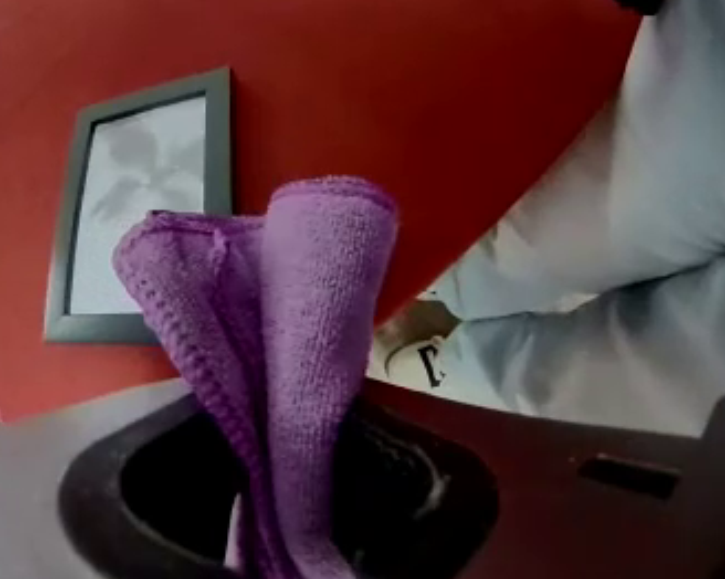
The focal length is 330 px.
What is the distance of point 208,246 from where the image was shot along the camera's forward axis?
87mm

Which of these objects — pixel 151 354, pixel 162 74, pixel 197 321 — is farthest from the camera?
pixel 162 74

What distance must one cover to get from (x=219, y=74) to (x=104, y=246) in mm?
121

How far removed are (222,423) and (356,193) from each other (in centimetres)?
7.0

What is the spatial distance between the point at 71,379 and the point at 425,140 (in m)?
0.231

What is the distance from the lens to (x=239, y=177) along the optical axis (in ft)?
0.519

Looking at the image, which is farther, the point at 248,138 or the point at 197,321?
the point at 248,138

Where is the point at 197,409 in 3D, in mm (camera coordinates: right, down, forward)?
(-39, 32, 77)

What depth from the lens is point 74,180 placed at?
0.145m

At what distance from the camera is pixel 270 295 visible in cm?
9.2

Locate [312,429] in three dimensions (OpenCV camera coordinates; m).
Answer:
(-0.011, 0.034, 0.081)

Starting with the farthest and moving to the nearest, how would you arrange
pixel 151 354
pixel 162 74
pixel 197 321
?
pixel 162 74 → pixel 151 354 → pixel 197 321

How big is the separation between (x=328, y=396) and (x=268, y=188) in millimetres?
113

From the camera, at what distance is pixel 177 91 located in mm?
151

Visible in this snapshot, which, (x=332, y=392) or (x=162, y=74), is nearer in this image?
(x=332, y=392)

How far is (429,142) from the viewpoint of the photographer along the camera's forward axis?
0.545 ft

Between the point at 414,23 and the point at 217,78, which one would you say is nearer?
the point at 217,78

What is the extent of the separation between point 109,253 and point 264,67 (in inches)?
5.76

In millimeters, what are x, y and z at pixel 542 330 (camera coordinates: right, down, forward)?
(280, 70, 529)

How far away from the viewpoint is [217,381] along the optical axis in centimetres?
7.9

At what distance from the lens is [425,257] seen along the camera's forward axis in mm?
159

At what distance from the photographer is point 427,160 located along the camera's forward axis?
16.5 centimetres

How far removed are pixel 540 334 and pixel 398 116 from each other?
473 millimetres
